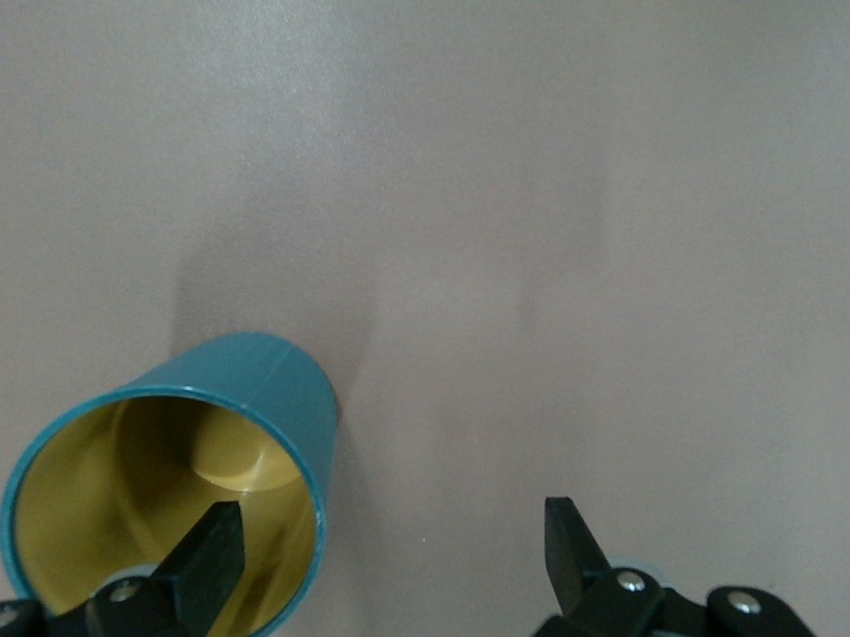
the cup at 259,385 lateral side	left
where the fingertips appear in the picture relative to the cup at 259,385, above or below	below
